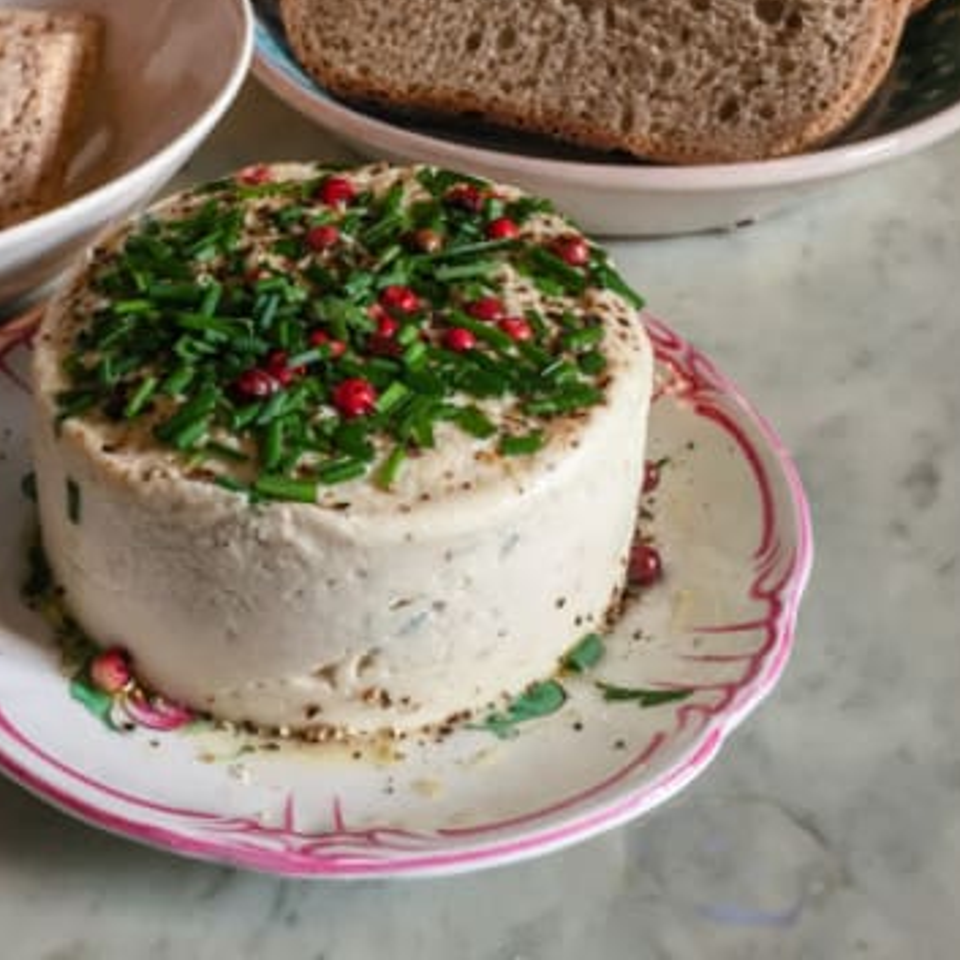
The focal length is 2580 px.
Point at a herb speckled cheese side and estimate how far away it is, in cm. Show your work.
Pixel: (344, 444)
Edge pixels: (39, 471), (643, 417)
Apparent span = sqrt((643 - 39)**2 + (471 - 417)**2) = 606 px
True span ~ 10.9 cm
Depth = focal length * true span / apparent span = 2580 * 10.9 / 606 = 46.4 cm
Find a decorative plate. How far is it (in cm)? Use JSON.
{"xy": [371, 781], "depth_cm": 45.2}
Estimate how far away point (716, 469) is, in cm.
49.9
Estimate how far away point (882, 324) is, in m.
0.56
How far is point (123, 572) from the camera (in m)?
0.46
